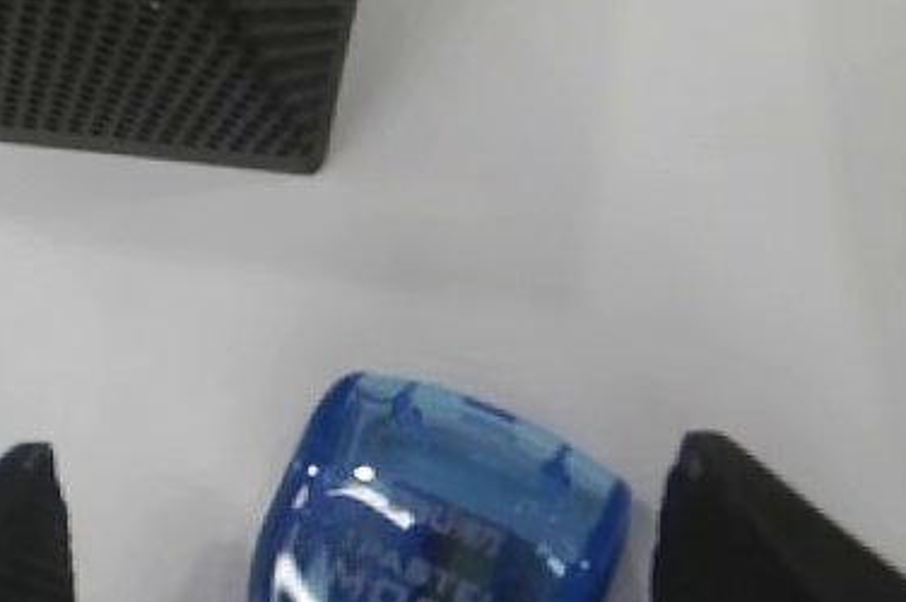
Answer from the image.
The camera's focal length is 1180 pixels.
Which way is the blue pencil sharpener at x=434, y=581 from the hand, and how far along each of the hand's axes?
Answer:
0.8 centimetres to the right, 1.2 centimetres down, 0.2 centimetres back
